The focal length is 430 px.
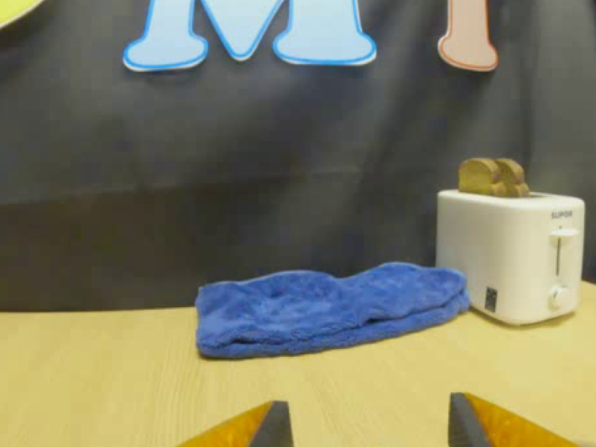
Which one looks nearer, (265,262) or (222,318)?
(222,318)

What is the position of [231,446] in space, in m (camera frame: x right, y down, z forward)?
(-0.022, 0.073, 0.105)

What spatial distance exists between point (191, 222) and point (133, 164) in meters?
0.133

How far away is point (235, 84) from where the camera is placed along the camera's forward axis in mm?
603

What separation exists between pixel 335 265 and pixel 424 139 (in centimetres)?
29.5

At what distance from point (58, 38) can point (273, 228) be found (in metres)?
0.503

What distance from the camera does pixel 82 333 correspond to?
0.505 m

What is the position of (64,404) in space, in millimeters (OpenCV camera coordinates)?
(-235, 194, 325)

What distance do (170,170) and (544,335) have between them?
57.8cm

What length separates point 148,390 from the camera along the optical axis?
1.216 ft

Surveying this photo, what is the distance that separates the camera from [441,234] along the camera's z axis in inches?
25.93

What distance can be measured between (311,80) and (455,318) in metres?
0.468

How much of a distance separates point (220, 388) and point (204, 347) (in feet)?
0.264

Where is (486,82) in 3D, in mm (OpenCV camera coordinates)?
(364, -321, 722)

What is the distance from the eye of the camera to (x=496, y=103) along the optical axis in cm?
73.2

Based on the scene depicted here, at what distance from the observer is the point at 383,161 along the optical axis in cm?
67.8

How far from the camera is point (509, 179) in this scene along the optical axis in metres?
0.545

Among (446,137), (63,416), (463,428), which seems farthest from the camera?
(446,137)

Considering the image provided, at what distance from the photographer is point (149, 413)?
1.075ft

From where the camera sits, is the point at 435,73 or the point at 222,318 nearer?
the point at 222,318

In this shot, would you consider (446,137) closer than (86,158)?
No

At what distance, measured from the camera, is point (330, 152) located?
654mm

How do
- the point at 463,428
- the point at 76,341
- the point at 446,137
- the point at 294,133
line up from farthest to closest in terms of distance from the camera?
the point at 446,137
the point at 294,133
the point at 76,341
the point at 463,428
